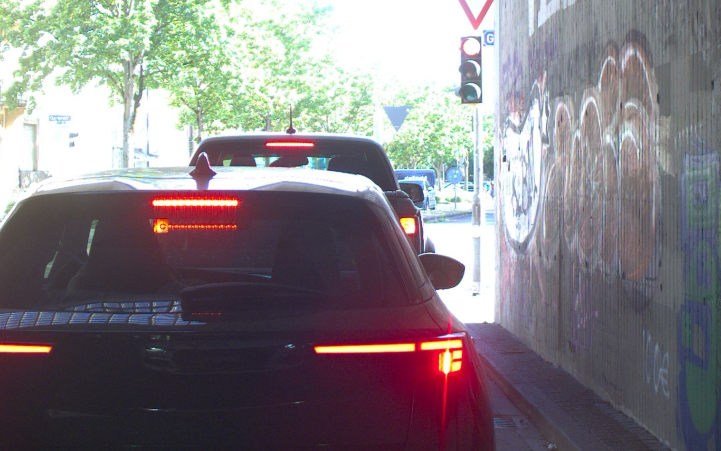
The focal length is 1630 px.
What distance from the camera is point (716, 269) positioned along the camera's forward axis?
7681mm

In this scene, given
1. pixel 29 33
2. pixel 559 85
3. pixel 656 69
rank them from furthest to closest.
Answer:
pixel 29 33
pixel 559 85
pixel 656 69

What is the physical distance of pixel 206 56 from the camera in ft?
198

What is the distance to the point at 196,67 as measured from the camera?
6663cm

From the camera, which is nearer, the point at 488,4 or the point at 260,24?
the point at 488,4

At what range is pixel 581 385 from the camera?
36.8ft

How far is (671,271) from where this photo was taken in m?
8.61

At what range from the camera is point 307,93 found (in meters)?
77.9

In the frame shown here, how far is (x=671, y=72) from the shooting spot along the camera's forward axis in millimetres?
8632

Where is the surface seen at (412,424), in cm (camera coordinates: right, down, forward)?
(14, 54, 446)

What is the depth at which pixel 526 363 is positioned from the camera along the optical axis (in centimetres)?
1262

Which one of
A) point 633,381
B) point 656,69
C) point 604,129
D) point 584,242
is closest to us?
point 656,69

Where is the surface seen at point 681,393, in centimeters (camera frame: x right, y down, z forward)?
(165, 86, 839)

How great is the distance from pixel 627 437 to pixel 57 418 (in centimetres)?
527

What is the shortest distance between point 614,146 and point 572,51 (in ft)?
5.99

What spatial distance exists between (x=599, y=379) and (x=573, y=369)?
1.05m

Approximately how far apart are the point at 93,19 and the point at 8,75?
28.0ft

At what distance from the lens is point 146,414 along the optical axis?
14.0 feet

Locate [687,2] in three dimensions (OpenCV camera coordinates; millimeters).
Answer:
(1647, -1116, 8184)

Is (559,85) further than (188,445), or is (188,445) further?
(559,85)

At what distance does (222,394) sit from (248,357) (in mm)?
122

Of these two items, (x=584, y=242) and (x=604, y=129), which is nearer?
(x=604, y=129)

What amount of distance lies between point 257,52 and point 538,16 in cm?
4789
